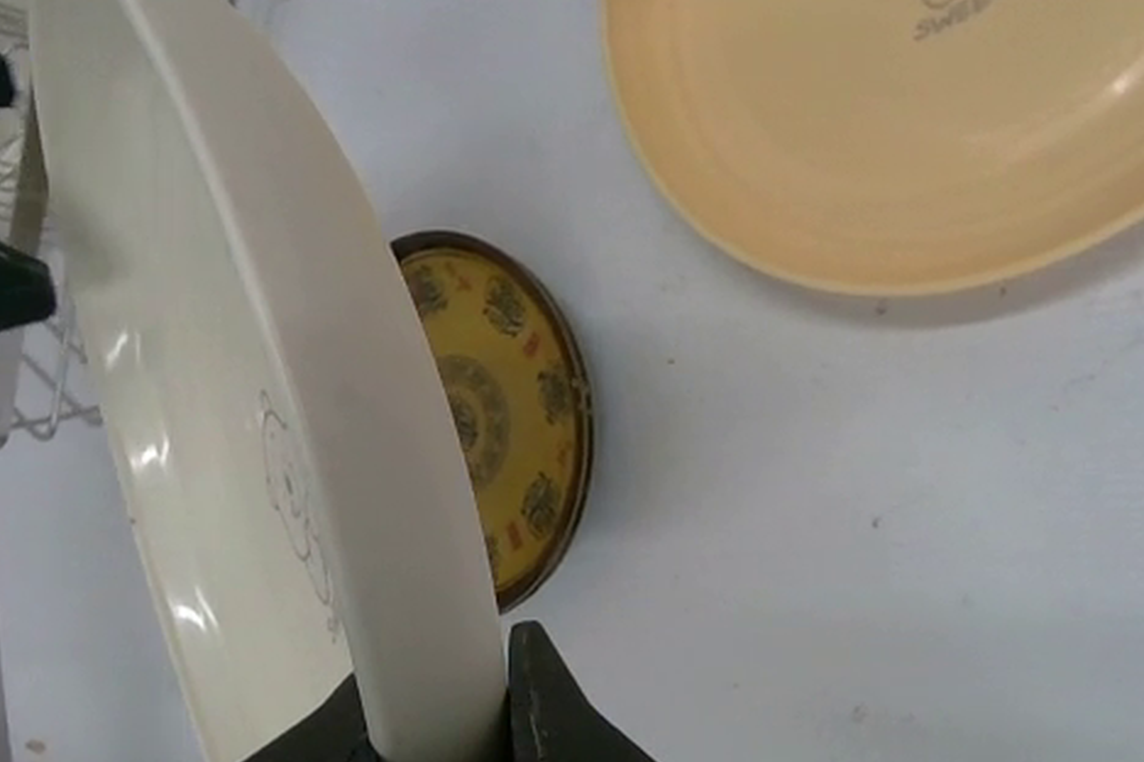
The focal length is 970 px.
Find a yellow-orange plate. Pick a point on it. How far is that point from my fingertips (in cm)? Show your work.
Where the fingertips would meet: pixel (469, 642), depth ≈ 14.9 cm
Yellow-orange plate: pixel (495, 328), depth ≈ 36.2 cm
Ahead = object depth - fingertip depth = 36.2 - 14.9 = 21.3 cm
Right of the fingertips ≈ 0.2 cm
Down from the fingertips ≈ -9.0 cm
Total distance = √(ahead² + right² + down²) = √(21.3² + 0.2² + (-9.0)²) = 23.1 cm
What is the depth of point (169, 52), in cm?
9.9
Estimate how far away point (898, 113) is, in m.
0.26
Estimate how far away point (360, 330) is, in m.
0.10
